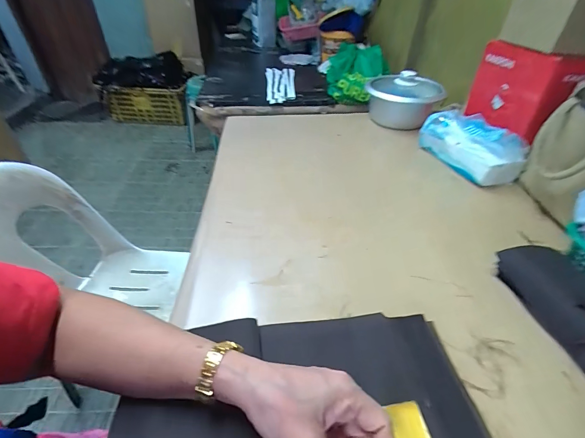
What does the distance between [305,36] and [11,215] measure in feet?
5.28

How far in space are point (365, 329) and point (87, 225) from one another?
35.26 inches

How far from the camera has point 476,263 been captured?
0.48 m

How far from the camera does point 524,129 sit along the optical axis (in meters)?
0.65

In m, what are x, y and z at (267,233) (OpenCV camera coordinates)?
(-0.042, 0.024, 0.508)

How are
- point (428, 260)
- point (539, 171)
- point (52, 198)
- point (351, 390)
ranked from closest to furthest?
point (351, 390) → point (428, 260) → point (539, 171) → point (52, 198)

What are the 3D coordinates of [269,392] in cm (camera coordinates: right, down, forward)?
(-1.8, 13.1, 22.7)

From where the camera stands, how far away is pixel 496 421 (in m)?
0.31

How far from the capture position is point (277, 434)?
0.22 meters

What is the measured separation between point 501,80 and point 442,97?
135mm

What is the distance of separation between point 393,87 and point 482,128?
31.3cm

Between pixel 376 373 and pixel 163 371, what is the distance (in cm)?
21.4

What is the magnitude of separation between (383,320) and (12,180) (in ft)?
3.03

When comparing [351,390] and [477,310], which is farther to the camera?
[477,310]

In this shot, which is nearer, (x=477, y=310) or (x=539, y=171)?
(x=477, y=310)

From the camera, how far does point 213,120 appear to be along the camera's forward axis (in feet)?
3.77

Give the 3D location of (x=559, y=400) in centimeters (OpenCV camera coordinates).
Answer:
(29.2, 19.9, 32.9)

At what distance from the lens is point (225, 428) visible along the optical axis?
0.26 metres

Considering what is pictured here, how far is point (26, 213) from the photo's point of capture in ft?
2.57

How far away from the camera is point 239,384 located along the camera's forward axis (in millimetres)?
234

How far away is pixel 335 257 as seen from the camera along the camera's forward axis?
0.49 metres

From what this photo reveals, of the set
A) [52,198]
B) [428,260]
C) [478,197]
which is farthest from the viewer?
[52,198]

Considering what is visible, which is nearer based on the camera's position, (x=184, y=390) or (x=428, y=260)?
(x=184, y=390)
